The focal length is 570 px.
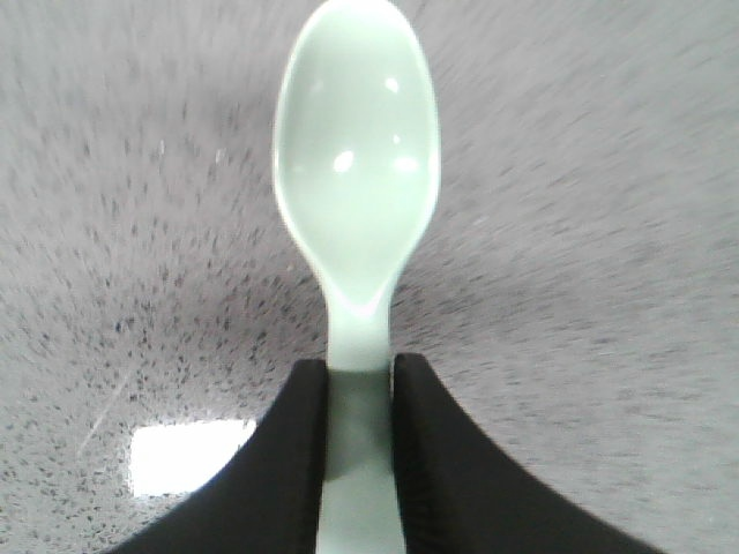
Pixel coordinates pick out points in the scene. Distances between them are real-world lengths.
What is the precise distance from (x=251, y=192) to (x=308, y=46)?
0.393ft

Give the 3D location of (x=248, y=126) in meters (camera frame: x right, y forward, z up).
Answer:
(-0.046, 0.251, 0.055)

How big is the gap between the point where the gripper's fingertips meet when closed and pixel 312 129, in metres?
0.06

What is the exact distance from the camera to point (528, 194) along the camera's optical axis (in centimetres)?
26.2

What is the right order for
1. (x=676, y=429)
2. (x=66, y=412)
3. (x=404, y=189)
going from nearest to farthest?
(x=404, y=189) → (x=66, y=412) → (x=676, y=429)

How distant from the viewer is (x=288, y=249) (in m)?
0.25

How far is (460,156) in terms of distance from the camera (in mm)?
261

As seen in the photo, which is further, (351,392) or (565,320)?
(565,320)

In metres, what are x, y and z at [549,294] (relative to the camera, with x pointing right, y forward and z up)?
(0.087, 0.258, -0.019)

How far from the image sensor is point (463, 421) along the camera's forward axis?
9.1 cm

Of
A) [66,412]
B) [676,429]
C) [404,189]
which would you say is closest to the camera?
[404,189]

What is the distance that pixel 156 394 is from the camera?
0.24m

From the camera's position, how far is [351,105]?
5.53 inches

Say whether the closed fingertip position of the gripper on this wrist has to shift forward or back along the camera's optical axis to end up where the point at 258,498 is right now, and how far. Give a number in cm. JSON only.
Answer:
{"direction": "back", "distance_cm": 5.0}

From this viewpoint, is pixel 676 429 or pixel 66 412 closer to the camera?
pixel 66 412

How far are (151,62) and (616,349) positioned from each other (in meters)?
0.24

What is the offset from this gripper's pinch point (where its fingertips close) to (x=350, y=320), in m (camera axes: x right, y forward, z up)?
(-0.001, 0.004, 0.015)

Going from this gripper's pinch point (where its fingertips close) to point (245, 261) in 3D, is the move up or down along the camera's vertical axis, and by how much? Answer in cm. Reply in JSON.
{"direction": "up", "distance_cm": 2.7}

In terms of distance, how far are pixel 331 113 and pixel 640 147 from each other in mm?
189

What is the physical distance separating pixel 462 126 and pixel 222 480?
0.22 meters

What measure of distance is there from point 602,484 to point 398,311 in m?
0.12

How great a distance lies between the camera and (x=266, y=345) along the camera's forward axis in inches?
9.54

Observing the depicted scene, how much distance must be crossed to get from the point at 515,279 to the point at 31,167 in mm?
214

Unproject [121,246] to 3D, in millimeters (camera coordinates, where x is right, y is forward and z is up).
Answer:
(-98, 243, 3)

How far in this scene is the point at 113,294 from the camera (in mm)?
241

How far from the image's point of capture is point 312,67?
0.14 metres

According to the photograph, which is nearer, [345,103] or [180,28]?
[345,103]
